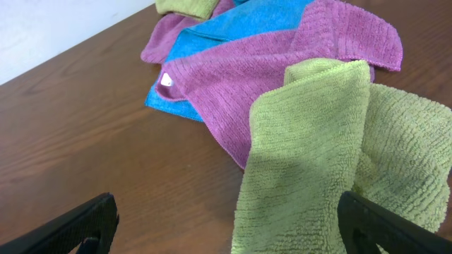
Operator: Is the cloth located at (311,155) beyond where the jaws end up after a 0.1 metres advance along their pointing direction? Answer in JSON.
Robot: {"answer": false}
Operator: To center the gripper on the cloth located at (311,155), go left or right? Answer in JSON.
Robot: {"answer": "right"}
